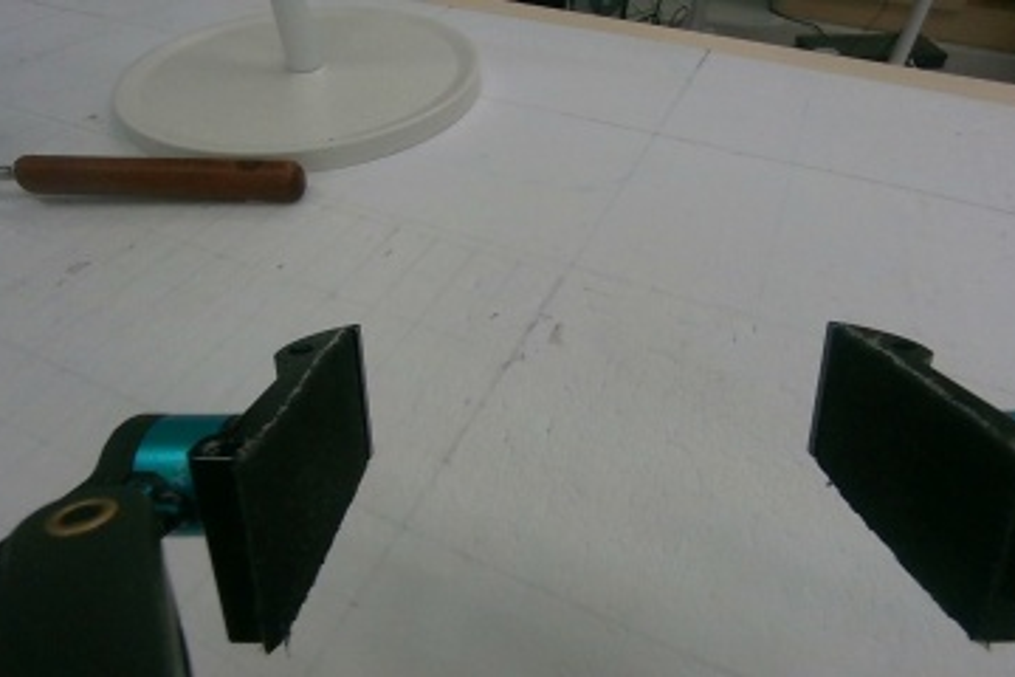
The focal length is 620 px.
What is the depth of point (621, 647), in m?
0.150
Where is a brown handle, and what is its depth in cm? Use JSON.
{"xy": [52, 176], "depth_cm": 27.1}
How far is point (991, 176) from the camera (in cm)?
30.4
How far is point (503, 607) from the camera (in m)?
0.157
